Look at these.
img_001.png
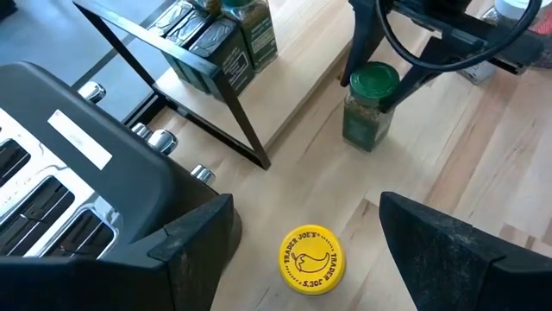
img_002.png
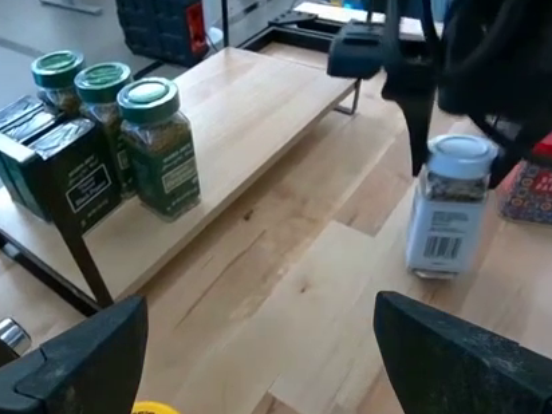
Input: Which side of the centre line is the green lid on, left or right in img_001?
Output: right
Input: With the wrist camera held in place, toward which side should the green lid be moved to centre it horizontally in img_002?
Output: right
